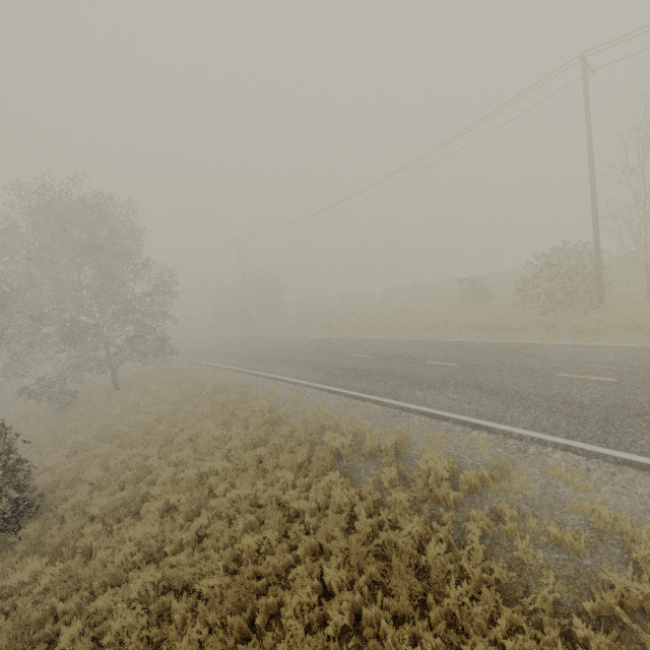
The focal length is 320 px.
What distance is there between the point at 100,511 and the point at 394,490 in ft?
26.1

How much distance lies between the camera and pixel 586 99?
15.8 meters

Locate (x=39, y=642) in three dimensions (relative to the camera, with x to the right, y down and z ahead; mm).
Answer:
(-5405, 6001, 6145)

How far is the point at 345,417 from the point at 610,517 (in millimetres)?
7473

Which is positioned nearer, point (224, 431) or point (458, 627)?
point (458, 627)

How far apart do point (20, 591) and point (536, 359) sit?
53.8ft

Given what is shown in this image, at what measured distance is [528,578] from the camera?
5230 mm

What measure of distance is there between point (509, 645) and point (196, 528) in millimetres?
6486

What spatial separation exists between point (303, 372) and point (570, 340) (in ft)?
41.2

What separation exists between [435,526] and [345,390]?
784cm

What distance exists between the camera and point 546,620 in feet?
14.5

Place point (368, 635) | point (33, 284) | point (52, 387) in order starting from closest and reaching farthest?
point (368, 635) → point (33, 284) → point (52, 387)

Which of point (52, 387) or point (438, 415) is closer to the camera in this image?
point (438, 415)

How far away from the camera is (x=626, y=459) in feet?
22.5

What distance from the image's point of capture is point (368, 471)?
28.4 feet

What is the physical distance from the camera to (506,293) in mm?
27016

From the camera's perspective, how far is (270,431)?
40.4 ft

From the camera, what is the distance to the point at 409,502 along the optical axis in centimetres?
732

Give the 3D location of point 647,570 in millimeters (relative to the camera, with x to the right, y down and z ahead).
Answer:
(4744, 3608, 4781)

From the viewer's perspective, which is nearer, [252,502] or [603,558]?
[603,558]

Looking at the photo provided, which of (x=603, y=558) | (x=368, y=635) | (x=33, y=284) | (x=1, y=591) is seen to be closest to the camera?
(x=368, y=635)
